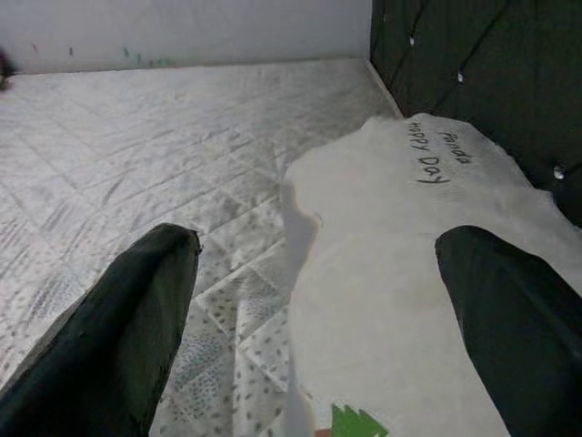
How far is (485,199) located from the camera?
35.7cm

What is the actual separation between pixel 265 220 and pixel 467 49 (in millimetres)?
426

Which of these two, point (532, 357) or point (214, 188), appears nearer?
point (532, 357)

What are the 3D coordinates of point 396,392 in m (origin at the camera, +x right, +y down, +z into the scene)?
(0.075, 0.124, 0.262)

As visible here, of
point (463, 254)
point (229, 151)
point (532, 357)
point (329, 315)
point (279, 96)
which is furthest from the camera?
point (279, 96)

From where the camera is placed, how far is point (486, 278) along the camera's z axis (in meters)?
0.083

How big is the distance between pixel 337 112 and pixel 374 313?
733 millimetres

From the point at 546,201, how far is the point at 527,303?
360mm

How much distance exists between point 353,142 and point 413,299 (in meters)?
0.308

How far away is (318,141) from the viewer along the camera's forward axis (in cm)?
85.0

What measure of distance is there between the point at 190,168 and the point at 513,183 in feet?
1.972

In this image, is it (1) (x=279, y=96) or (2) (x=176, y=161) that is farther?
(1) (x=279, y=96)

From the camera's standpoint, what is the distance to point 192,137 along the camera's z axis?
0.899 meters

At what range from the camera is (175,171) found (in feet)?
2.568

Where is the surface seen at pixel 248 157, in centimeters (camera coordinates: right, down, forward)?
(-8.9, -12.7, 81.6)

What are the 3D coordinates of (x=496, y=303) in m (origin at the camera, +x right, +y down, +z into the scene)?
(0.044, 0.019, 0.079)

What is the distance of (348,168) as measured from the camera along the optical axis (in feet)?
1.569

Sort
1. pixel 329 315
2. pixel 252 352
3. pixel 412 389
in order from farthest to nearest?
pixel 252 352, pixel 329 315, pixel 412 389

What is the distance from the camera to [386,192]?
40.5 cm

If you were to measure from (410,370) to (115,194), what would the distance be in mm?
647

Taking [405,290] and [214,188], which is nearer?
[405,290]

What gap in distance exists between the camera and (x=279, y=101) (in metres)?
1.027

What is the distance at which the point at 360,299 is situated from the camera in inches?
12.89
